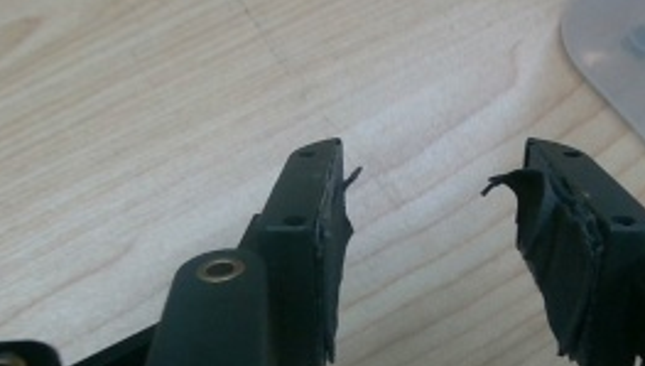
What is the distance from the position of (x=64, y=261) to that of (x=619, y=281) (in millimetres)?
141

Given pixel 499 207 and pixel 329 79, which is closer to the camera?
pixel 499 207

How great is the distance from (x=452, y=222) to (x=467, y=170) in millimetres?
17

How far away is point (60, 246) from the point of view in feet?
0.519

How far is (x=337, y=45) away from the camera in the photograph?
0.178 metres

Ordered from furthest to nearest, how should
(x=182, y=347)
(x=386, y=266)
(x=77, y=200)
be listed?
1. (x=77, y=200)
2. (x=386, y=266)
3. (x=182, y=347)

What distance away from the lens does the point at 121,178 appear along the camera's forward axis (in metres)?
0.166

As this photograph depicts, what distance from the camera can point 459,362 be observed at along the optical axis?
130 millimetres

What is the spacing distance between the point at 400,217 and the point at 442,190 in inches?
0.58

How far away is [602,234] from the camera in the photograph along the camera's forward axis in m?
0.074

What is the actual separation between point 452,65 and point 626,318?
4.40 inches

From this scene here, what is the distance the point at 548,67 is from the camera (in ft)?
0.542

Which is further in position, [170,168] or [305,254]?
[170,168]

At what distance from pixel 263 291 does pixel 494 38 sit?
0.135 metres

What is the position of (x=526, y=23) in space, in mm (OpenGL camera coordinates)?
(69, 54, -174)

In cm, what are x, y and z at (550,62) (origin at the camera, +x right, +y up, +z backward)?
(7.4, 3.9, -16.6)

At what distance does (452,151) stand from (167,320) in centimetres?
10.9

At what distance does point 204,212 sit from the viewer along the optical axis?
15.7 centimetres

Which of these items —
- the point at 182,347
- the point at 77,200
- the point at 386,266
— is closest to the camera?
the point at 182,347

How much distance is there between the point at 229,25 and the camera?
18.7cm

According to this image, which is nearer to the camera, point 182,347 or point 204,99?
point 182,347

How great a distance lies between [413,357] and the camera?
5.21 inches

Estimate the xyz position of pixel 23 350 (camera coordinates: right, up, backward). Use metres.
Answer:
(-0.034, -0.019, -0.066)
